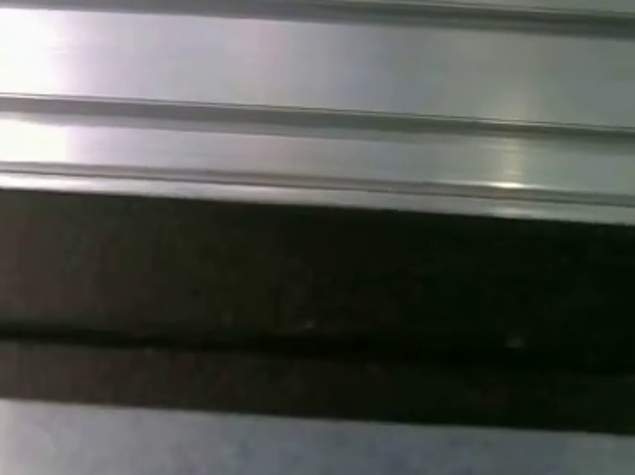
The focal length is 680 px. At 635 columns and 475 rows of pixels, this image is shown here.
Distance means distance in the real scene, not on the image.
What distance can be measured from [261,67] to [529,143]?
0.296 ft

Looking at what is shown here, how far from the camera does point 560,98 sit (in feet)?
0.767

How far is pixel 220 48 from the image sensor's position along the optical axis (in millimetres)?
227

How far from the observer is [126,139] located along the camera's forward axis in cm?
22.0

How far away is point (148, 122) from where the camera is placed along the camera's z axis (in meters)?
0.222

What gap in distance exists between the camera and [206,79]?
22.5cm

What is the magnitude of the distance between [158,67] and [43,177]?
52 mm

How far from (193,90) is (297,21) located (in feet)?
0.136

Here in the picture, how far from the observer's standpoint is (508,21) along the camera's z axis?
23.8 cm

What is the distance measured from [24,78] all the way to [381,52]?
0.383 ft

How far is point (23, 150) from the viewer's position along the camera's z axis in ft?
0.709

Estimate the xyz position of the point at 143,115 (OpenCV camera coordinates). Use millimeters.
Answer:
(-57, -39, 222)

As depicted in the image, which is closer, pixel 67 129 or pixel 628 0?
pixel 67 129

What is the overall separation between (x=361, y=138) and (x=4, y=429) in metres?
0.153

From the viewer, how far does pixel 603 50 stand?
0.782 ft

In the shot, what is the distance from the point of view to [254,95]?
225mm

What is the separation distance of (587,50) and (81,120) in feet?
0.548

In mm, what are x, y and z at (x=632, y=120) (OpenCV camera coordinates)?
(101, -37, 234)

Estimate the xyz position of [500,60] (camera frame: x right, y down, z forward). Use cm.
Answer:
(5.9, -5.7, 23.5)
